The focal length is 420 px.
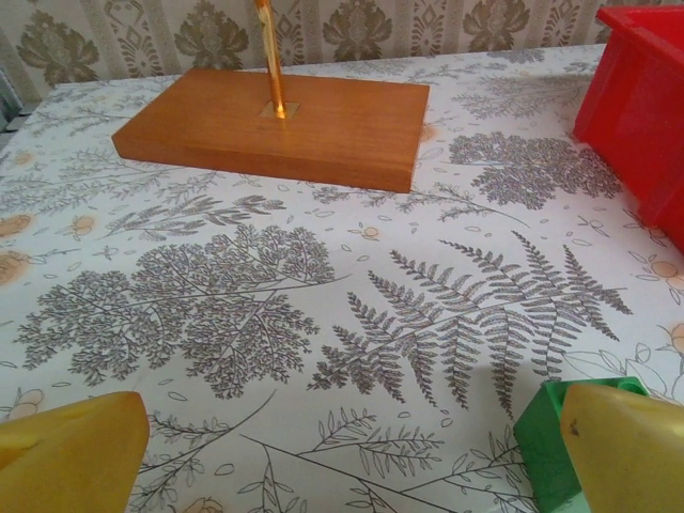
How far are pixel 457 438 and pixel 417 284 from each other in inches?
3.07

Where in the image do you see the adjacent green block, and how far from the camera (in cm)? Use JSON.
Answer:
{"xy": [547, 433], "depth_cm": 13.5}

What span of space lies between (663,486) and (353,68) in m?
0.403

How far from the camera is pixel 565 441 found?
0.306 feet

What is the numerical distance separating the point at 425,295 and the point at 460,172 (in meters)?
0.110

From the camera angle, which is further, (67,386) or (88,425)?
(67,386)

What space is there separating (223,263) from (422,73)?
0.912 feet

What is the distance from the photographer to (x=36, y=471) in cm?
6.4

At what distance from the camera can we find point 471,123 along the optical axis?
32.5cm

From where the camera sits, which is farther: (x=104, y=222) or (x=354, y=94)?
(x=354, y=94)

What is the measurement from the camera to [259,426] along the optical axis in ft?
0.546

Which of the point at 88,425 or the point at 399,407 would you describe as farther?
the point at 399,407

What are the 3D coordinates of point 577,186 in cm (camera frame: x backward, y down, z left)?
(-26.8, -4.6, -15.0)

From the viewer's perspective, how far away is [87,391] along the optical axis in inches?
7.01

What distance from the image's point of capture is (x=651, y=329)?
193 mm

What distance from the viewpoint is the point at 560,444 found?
127mm

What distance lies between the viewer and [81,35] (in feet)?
1.244

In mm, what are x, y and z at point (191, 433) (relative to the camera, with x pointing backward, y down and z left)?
(-165, 70, 61)
